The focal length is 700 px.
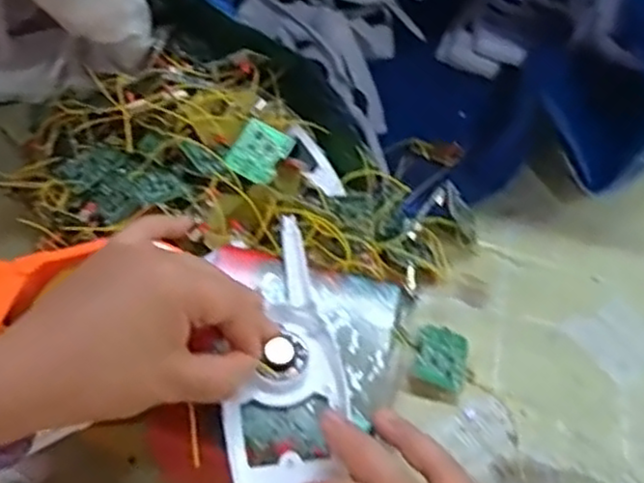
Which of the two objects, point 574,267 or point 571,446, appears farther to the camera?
point 574,267

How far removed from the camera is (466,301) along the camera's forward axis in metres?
0.50

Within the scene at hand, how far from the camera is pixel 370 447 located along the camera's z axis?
0.32 metres

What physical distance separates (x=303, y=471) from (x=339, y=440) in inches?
0.98

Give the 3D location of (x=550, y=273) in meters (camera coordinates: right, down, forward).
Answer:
(0.169, 0.023, 0.524)

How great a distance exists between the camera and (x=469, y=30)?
0.63 meters

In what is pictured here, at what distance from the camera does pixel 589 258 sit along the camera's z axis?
537 mm

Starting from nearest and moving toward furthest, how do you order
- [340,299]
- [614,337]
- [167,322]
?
[167,322]
[340,299]
[614,337]

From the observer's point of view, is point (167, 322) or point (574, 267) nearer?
point (167, 322)

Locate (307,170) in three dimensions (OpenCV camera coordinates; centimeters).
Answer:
(-1.1, -5.3, 51.5)

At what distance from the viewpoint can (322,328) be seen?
0.38 m

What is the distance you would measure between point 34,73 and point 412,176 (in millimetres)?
320

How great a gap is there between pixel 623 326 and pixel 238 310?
1.001 feet

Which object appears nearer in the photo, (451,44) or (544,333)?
(544,333)

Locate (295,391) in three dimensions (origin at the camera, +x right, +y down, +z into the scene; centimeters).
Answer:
(-1.3, 7.5, 36.0)

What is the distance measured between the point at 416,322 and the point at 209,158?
181 mm

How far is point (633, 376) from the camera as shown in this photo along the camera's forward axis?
478 mm

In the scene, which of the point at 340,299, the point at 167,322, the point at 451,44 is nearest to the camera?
the point at 167,322

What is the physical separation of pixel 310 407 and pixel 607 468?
20.6cm

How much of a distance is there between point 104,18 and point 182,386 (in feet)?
0.88

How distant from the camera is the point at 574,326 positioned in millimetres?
501

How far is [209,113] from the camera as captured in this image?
483 millimetres

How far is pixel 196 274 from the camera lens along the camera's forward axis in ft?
1.03
